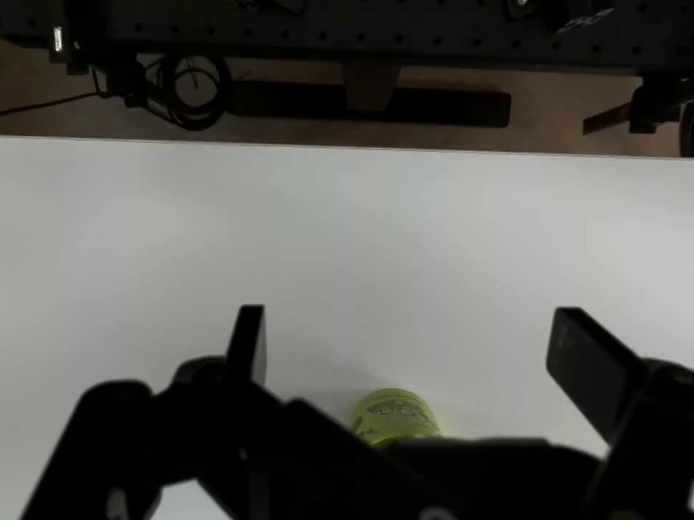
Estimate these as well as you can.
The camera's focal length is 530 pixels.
Prompt: Tell me how much more distant the spot at pixel (3, 64) is than the table at (135, 237). In mm, please. Format: JSON
Response: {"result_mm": 812}

Prompt: Can you measure the spot at pixel (248, 124) to the table at (135, 237), in mm? Format: JSON
Response: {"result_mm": 867}

Prompt: Next, the distance between the spot at pixel (342, 386) and the spot at pixel (588, 255). In mm, please. Format: JSON
Response: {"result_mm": 247}

Prompt: am i right that the spot at pixel (248, 124) is further from camera than the spot at pixel (588, 255)
Format: JSON
Response: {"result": true}

Prompt: Need depth of the spot at pixel (342, 386) from the camera. In mm, please. Format: JSON
Response: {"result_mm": 495}

Prompt: The spot at pixel (264, 241) is it farther from camera than the spot at pixel (3, 84)? Format: JSON
Response: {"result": false}

Prompt: Can you tell how far the spot at pixel (11, 271) is from the camera, in mm? Format: JSON
Response: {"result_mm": 483}

